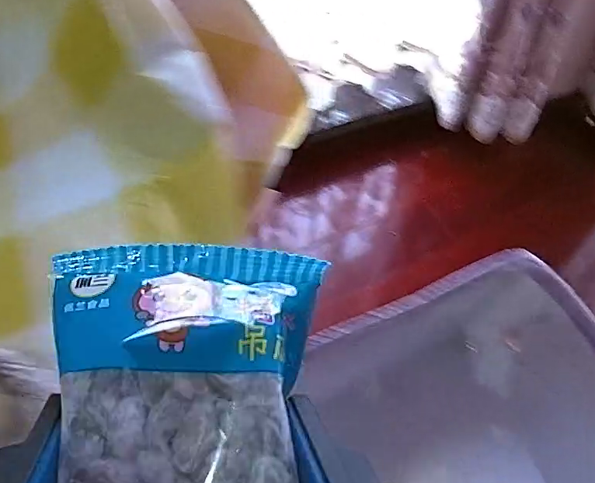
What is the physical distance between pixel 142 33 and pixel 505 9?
0.86 metres

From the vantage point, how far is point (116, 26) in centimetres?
21.8

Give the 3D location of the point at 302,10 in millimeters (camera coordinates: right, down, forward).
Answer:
(32, -468, 902)

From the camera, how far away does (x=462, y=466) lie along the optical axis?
0.30 meters

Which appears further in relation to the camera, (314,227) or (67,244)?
(314,227)

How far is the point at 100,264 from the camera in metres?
0.11

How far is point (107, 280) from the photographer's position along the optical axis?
0.340 ft

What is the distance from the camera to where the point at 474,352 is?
34.9cm

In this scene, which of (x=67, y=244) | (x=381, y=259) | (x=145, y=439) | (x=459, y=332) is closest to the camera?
(x=145, y=439)

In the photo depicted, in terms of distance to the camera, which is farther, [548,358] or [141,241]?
[548,358]

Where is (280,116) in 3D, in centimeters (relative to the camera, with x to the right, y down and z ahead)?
(-1.3, -11.4, 43.0)

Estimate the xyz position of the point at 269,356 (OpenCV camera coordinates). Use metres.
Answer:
(-0.005, 0.024, 0.099)

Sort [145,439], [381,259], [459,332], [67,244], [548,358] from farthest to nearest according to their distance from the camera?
[381,259] > [459,332] > [548,358] > [67,244] > [145,439]

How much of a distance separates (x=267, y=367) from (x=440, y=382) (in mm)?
272

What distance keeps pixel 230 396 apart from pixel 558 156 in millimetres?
1463

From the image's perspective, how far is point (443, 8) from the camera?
0.94 metres

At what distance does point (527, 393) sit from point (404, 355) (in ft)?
0.34

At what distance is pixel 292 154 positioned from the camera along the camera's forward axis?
44.34 inches

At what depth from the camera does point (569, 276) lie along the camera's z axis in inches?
41.21

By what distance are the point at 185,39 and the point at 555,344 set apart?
0.29 m

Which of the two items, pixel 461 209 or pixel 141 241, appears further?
pixel 461 209

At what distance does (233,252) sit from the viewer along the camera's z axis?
114 mm

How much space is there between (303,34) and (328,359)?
85.8 centimetres
